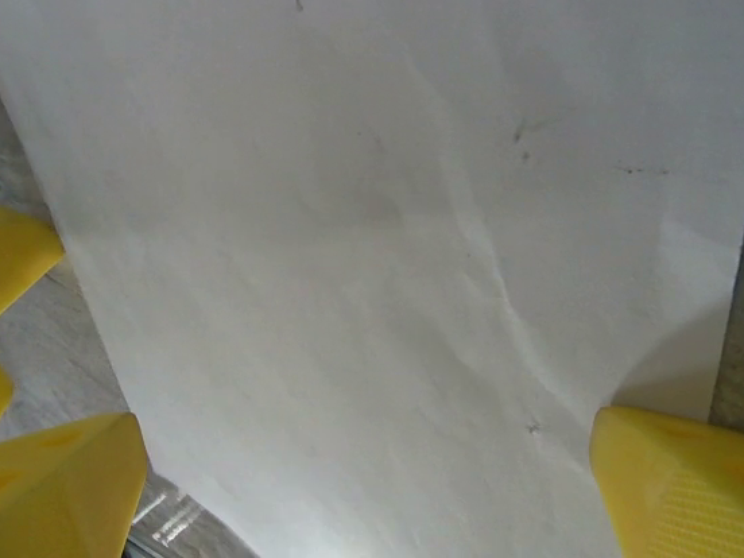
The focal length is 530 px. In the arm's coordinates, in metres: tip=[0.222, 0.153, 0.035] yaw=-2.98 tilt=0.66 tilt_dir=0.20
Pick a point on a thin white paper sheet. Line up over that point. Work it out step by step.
Thin white paper sheet: at (396, 179)
Spot straight below the gripper: (439, 362)
Error right in the image: about -0.010 m
Error up in the image: about 0.039 m
Image right, in the arm's axes = (cos(yaw), sin(yaw)) = (cos(-2.98), sin(-2.98)) = (-0.987, -0.161)
Image up, in the arm's axes = (-sin(yaw), cos(yaw)) = (0.161, -0.987)
Move = error right * image right + error up * image up = -0.010 * (-0.987, -0.161) + 0.039 * (0.161, -0.987) = (0.016, -0.037) m
New position = tip + move = (0.222, 0.153) + (0.016, -0.037) = (0.238, 0.116) m
Length of the move = sqrt(0.016^2 + (-0.037)^2) = 0.040 m
Lined up before the move (within 0.02 m)? 0.040 >= 0.02, so no
